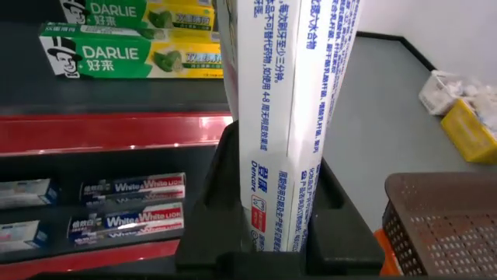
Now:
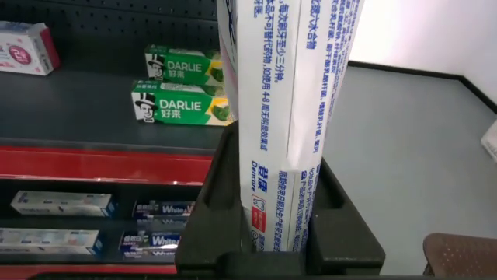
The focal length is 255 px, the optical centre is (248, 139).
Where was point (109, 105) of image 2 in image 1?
[14, 60]
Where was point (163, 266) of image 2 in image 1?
[123, 248]
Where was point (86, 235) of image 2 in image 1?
[23, 227]
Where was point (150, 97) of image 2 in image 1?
[67, 43]
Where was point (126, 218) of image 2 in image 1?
[72, 201]
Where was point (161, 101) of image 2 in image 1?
[85, 48]
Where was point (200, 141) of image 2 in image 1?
[142, 96]
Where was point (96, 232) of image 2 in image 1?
[36, 222]
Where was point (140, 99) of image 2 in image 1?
[55, 46]
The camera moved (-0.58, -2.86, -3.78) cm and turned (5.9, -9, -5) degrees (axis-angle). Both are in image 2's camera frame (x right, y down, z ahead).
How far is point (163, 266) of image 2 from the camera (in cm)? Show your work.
Match in image 1: (123, 248)
Lens distortion: small
Without the rotation = (123, 248) rotated by (-5.9, 9, 5) degrees = (155, 262)
Disparity in x = 155 − 163 = -8 px, too small to triangulate
Estimated depth ≈ 60.5 cm
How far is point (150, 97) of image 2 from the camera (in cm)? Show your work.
Match in image 1: (67, 43)
Lens distortion: small
Without the rotation = (67, 43) rotated by (-5.9, 9, 5) degrees = (133, 67)
Disparity in y = 67 − 97 = -30 px
Pixels from centre = 67 − 139 = -72 px
Depth = (focal length × move down − pixels from centre × move ahead) ÷ disparity = (255 × (-2.86) − (-72) × (-3.78)) ÷ (-30) = (-729.3 − 272.16) ÷ (-30) = -1001.46 ÷ (-30) = 33.4 cm
